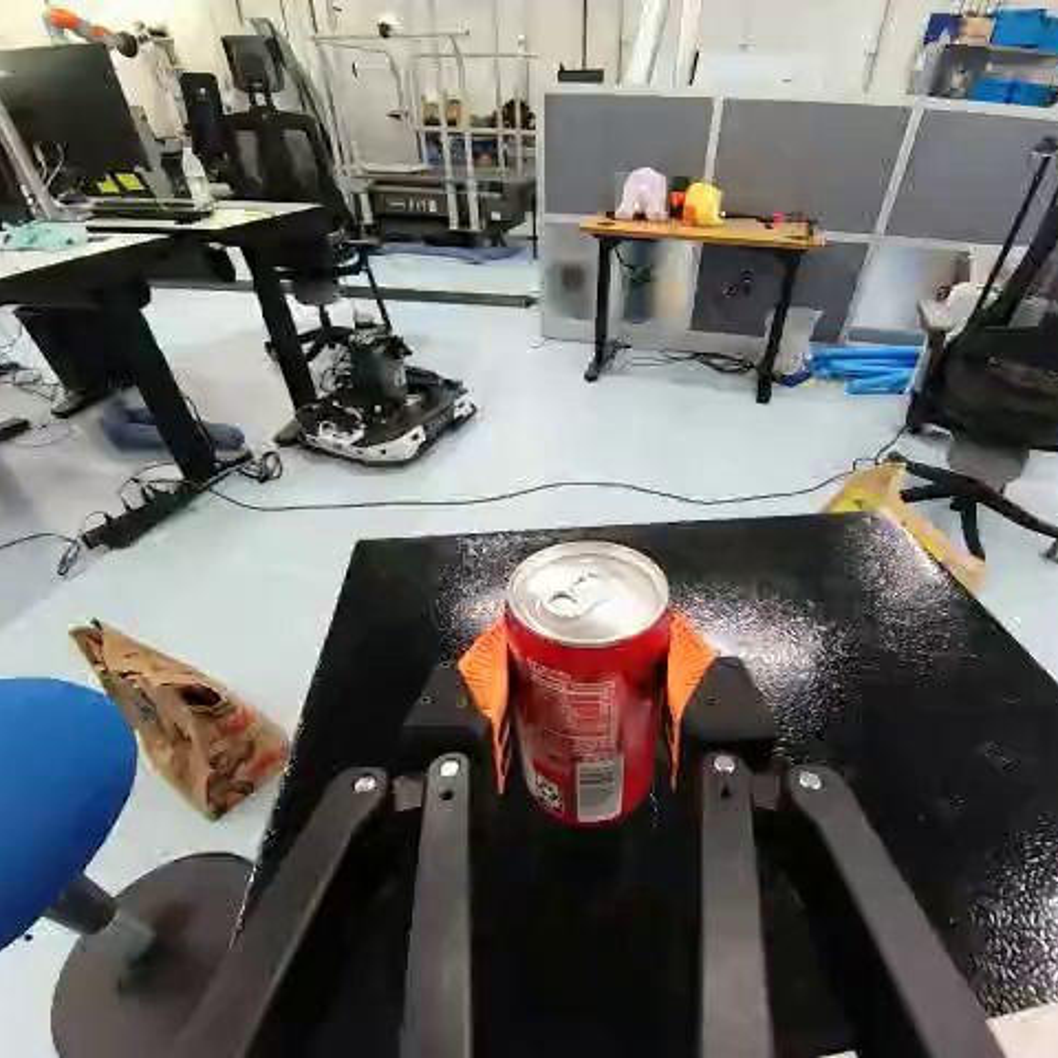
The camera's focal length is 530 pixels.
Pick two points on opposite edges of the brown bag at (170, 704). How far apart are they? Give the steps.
True span ≈ 43.9 cm
Edge pixels: (84, 624), (258, 787)
Apparent span = √((258 - 84)² + (787 - 624)²) = 238 px
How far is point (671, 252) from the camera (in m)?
2.675
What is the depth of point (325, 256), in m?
2.354
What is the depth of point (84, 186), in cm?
153.1
